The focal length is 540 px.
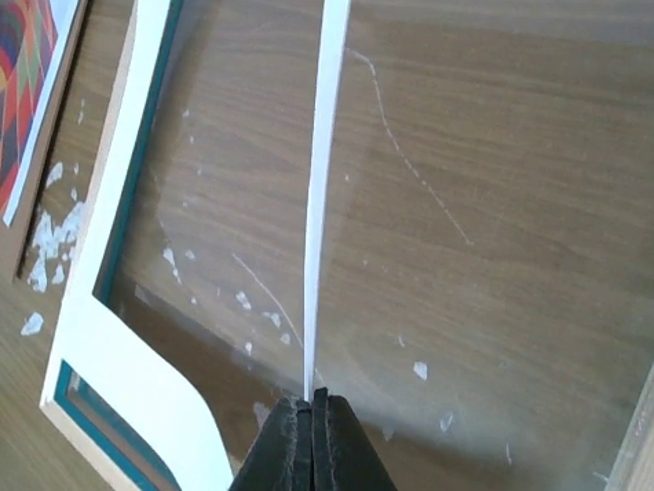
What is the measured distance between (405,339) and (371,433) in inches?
1.76

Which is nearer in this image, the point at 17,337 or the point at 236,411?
the point at 236,411

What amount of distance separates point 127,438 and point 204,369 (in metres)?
0.078

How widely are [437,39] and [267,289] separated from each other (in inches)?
5.52

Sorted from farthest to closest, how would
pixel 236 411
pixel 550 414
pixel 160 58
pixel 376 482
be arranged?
pixel 160 58
pixel 236 411
pixel 550 414
pixel 376 482

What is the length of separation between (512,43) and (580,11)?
25 mm

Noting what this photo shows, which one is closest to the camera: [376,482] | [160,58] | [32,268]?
[376,482]

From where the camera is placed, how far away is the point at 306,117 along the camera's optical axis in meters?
0.265

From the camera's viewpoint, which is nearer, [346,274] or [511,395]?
[511,395]

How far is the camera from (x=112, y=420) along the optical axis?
33.4cm

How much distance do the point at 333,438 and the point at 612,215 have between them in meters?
0.148

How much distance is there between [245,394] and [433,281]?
0.389 ft

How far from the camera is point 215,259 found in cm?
29.6

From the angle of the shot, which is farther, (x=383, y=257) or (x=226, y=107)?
(x=226, y=107)

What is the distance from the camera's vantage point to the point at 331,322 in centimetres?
24.8

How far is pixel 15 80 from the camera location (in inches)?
18.07

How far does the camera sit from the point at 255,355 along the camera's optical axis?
274 mm

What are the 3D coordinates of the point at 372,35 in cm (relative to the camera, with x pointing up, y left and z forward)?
(9.6, -2.1, 24.6)

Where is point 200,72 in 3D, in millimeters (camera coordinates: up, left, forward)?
(103, 75, 316)

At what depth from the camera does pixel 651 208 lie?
0.177 meters

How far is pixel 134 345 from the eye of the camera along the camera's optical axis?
0.311 m

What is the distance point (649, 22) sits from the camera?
0.181 m

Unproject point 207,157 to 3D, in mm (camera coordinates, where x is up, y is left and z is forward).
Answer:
(50, 69, 306)
